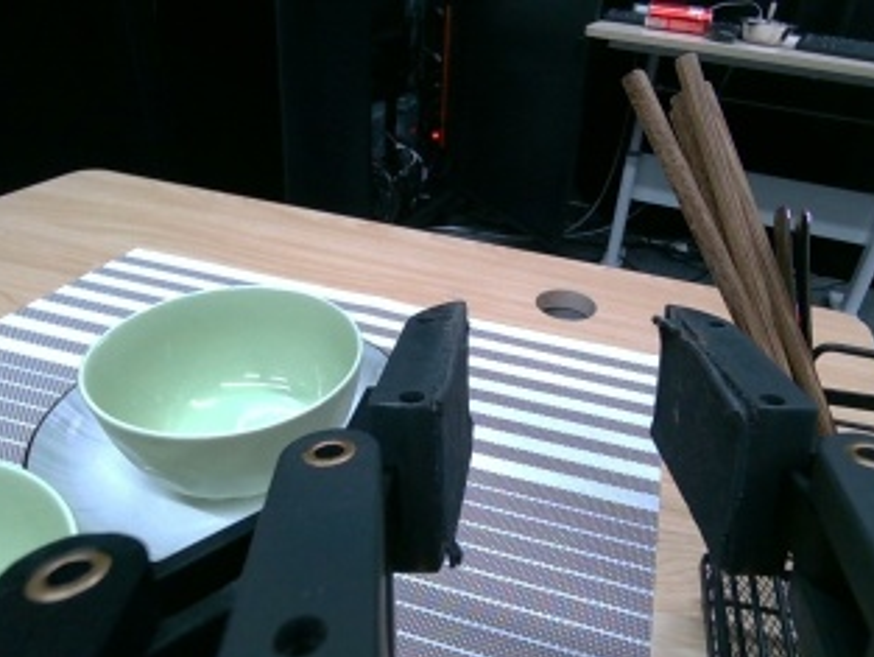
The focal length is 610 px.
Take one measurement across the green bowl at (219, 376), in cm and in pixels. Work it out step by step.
Real span: about 11.8 cm
Opposite edges: (129, 460), (317, 298)
Span in pixels = sqrt((317 - 129)^2 + (460 - 298)^2) = 248 px
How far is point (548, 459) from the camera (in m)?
0.345
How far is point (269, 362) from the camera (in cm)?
34.0
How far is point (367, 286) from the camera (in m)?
0.491
